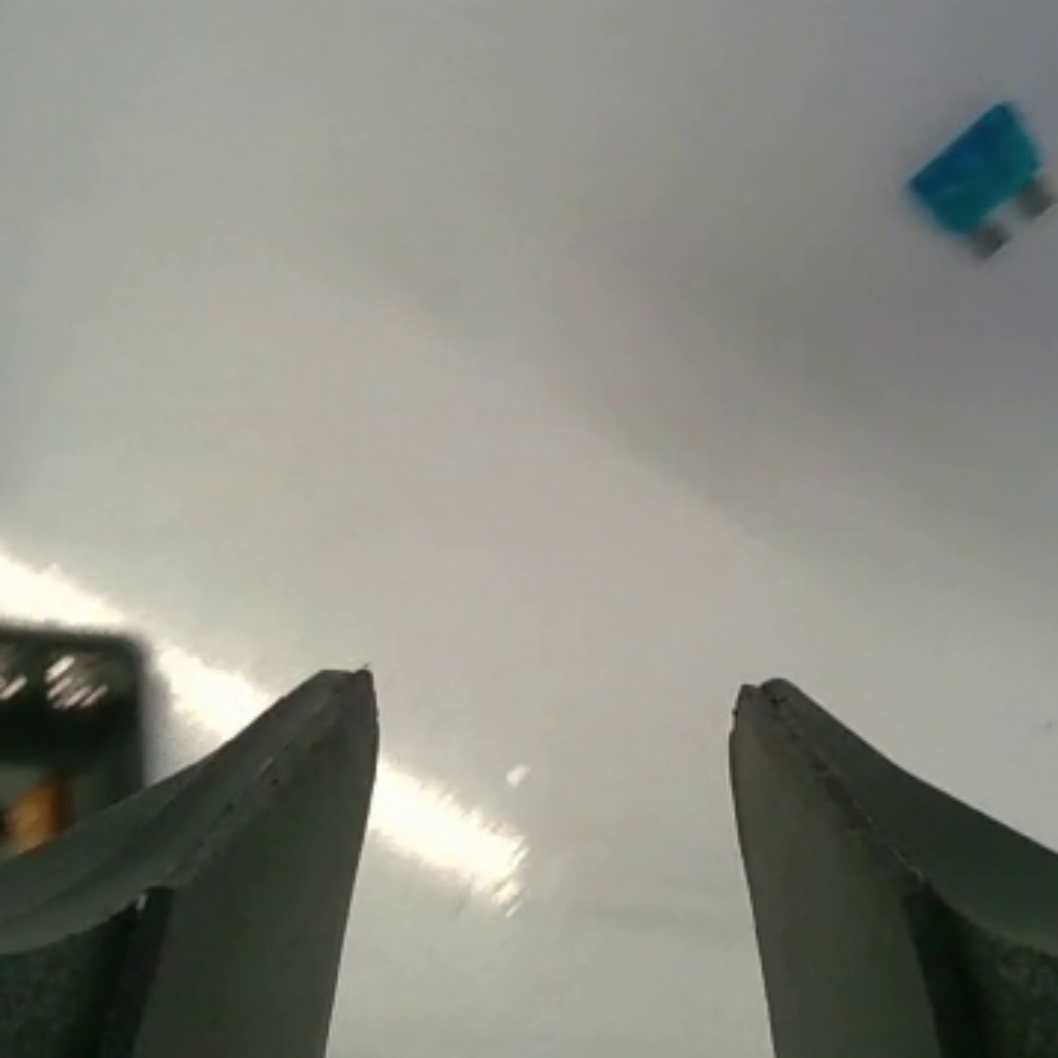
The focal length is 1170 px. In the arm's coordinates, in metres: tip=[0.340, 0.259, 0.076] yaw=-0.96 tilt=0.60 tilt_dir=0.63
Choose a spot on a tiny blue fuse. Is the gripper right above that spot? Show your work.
Tiny blue fuse: pixel (991, 167)
Spot straight below the gripper: (549, 561)
Gap right in the image: about 0.071 m
Gap up in the image: about 0.067 m
Image right, in the arm's axes = (cos(yaw), sin(yaw)) = (cos(-0.96), sin(-0.96)) = (0.574, -0.819)
Image up, in the arm's axes = (-sin(yaw), cos(yaw)) = (0.819, 0.574)
Move = gap right * image right + gap up * image up = 0.071 * (0.574, -0.819) + 0.067 * (0.819, 0.574) = (0.096, -0.020) m
Goal = tip + move = (0.340, 0.259) + (0.096, -0.020) = (0.436, 0.239) m
Distance to move = sqrt(0.096^2 + (-0.020)^2) = 0.098 m
Lined up (within 0.02 m)? 0.098 >= 0.02, so no
